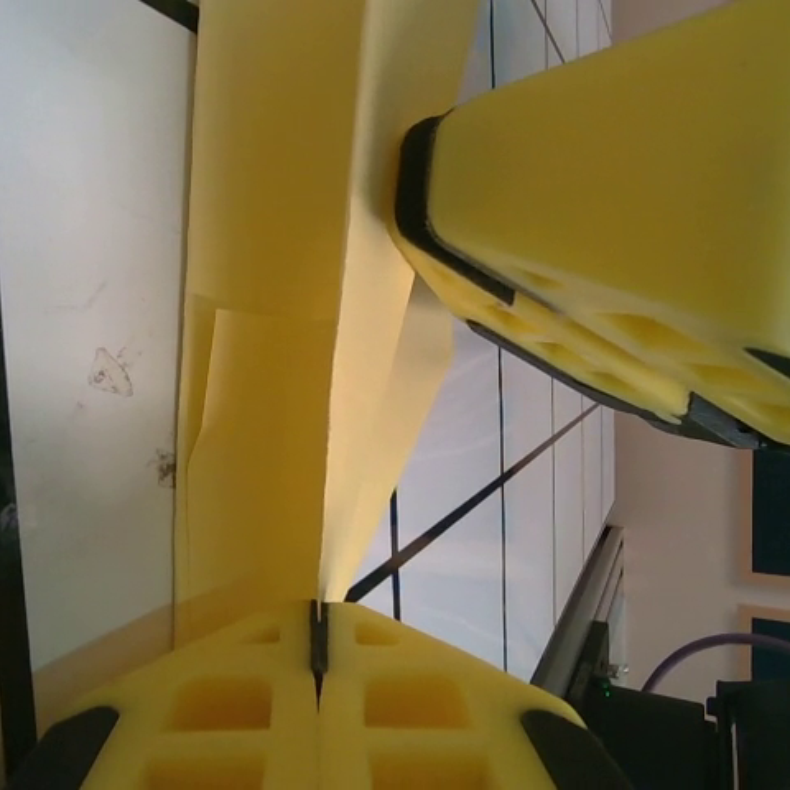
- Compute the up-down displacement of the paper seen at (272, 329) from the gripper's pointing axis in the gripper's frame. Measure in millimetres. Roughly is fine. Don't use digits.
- up by forty-three millimetres
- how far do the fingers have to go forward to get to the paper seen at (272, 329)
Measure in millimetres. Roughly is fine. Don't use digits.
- ten millimetres
